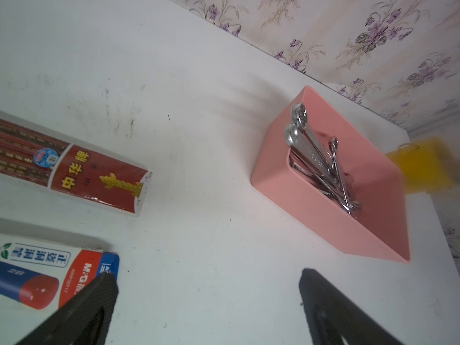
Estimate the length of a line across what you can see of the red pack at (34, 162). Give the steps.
Actual span: about 4.8 cm
Opposite edges: (28, 181), (44, 134)
Span in pixels = sqrt((44 - 28)^2 + (181 - 134)^2) = 50 px
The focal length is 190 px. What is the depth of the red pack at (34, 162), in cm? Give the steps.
Distance from the camera = focal length * actual span / span in pixels = 190 * 4.8 / 50 = 18.2 cm
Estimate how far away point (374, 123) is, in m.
0.59
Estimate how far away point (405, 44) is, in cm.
44.2
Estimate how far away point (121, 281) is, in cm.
19.4
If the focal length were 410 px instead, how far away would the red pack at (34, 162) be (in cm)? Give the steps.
Distance from the camera = focal length * actual span / span in pixels = 410 * 4.8 / 50 = 39.4 cm
